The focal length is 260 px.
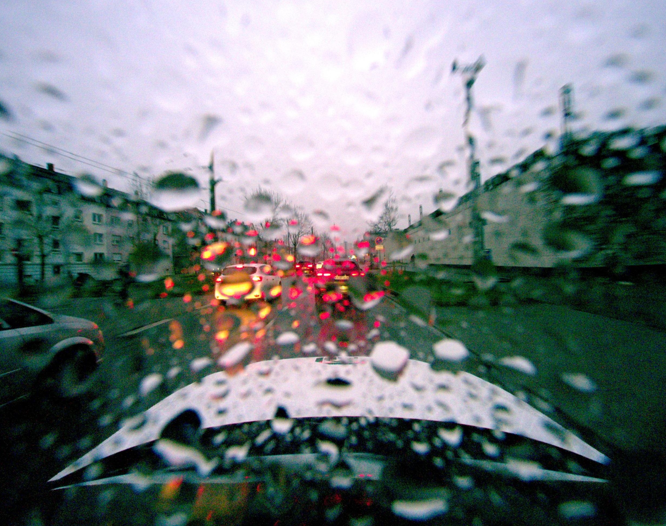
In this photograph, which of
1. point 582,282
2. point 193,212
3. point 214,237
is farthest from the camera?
point 193,212

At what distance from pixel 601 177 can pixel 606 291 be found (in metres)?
7.57

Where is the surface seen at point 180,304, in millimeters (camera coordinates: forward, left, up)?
(10220, 5966, -1580)

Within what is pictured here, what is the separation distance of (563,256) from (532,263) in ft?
7.08

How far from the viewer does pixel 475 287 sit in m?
7.88

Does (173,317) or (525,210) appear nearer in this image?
(173,317)

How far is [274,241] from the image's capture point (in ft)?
211

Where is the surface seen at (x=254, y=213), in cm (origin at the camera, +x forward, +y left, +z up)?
(2376, 723, 448)

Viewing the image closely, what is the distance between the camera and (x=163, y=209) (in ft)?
84.2

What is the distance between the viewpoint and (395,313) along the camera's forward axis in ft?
24.0

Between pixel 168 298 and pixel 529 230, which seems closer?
pixel 168 298

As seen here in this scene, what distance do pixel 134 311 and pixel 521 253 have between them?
20327mm

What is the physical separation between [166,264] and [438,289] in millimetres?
61433

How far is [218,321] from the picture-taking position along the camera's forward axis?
338 inches

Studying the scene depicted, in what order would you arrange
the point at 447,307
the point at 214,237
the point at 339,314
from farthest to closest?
1. the point at 214,237
2. the point at 339,314
3. the point at 447,307

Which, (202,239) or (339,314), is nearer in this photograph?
(339,314)

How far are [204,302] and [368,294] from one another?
17.7ft

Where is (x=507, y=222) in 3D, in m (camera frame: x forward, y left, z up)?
(16.83, -11.22, 2.56)

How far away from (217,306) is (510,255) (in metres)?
17.3

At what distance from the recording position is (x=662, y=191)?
11751mm

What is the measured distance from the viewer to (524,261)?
15458mm

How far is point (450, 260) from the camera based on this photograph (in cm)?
2709

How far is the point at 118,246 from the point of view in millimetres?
44798
